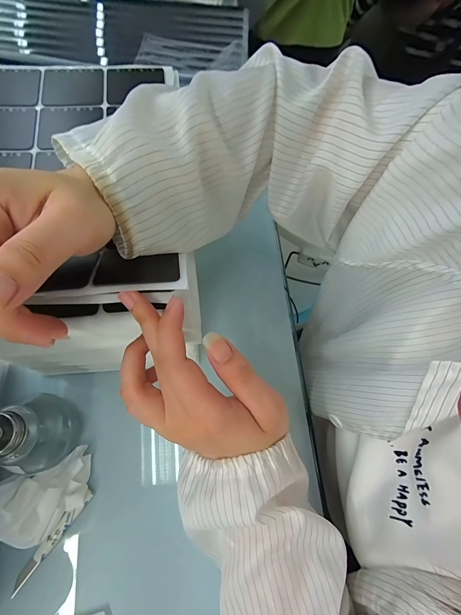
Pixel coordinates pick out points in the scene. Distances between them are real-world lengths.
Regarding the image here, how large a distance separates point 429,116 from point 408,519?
29.1 centimetres

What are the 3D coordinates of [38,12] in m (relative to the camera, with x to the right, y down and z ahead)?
(-0.357, -0.532, 0.555)

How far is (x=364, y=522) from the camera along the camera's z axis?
23.8 cm

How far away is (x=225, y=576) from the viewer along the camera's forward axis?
19.8 cm

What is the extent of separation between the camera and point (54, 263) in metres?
0.12

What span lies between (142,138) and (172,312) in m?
0.11

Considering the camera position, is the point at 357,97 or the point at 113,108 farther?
the point at 113,108

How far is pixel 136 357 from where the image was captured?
176mm

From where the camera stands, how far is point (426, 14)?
115.7 cm

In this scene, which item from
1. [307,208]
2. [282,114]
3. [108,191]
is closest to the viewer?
[108,191]

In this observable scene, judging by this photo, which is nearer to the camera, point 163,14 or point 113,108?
point 113,108

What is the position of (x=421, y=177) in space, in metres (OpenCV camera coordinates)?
(0.131, -0.087, 0.219)

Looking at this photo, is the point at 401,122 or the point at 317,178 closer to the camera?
the point at 401,122

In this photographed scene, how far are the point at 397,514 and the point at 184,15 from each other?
82.0 centimetres

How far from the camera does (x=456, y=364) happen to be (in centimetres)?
18.6

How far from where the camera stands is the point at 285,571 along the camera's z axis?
0.19 metres

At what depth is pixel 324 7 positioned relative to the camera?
76.7 cm

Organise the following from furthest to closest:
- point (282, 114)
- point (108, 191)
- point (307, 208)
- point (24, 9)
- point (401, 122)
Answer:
point (24, 9) > point (307, 208) > point (282, 114) > point (401, 122) > point (108, 191)

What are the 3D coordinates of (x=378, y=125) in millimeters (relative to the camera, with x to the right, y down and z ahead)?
(105, -129, 231)

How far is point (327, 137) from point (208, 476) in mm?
279

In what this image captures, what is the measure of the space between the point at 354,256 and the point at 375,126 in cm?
10.1

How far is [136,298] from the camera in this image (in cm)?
17.4

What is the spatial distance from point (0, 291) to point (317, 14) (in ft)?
3.30
